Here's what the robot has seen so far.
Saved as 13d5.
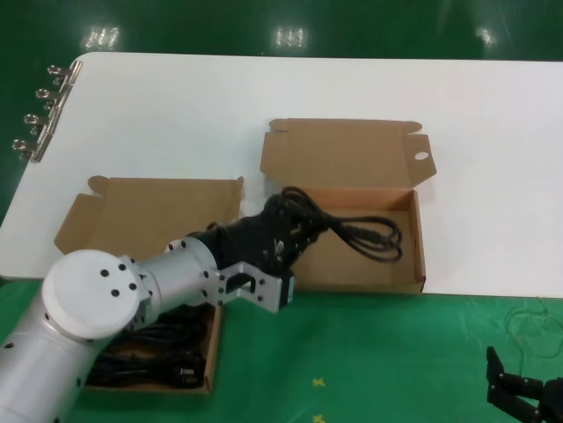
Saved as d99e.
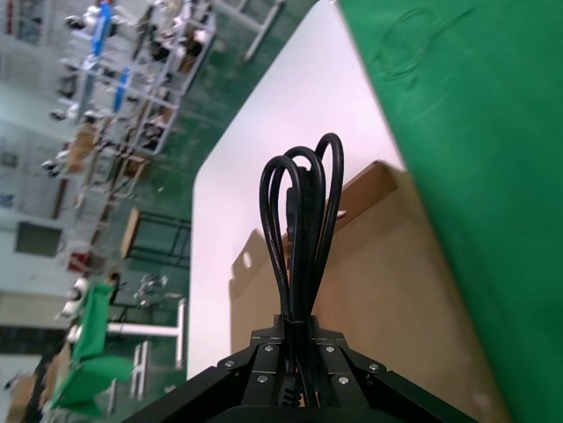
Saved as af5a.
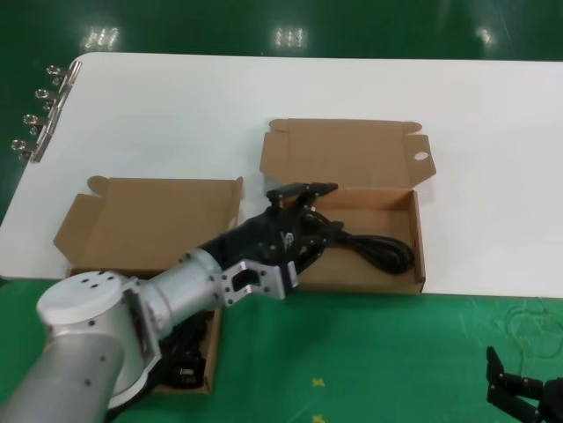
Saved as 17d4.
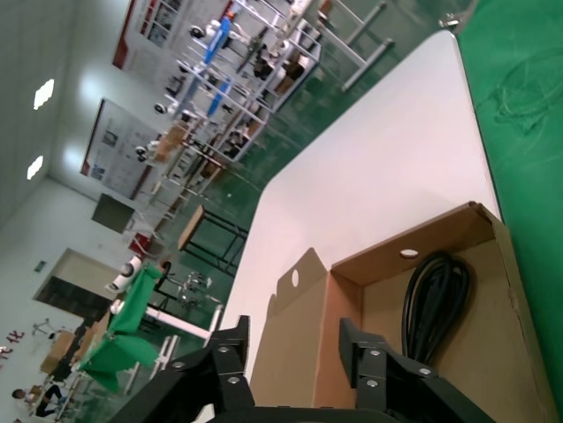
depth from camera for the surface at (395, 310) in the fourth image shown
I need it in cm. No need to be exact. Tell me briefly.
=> 36cm, roughly.
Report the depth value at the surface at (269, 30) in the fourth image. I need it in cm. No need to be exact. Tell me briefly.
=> Roughly 319cm.
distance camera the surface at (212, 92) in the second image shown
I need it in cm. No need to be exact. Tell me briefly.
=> Depth: 311cm.
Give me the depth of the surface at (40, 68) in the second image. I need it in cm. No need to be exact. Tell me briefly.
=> Looks like 368cm.
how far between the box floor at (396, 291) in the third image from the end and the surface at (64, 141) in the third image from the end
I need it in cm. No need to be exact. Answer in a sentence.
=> I get 483cm.
